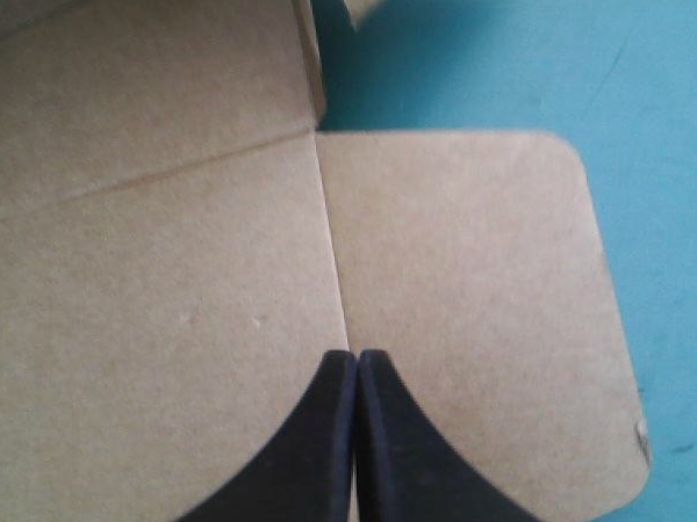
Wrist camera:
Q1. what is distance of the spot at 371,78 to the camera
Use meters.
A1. 0.258 m.

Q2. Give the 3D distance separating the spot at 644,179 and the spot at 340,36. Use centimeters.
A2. 14.5 cm.

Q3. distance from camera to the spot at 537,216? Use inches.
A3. 9.0 in.

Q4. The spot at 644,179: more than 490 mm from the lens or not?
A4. No.

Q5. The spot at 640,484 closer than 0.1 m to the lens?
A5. No.

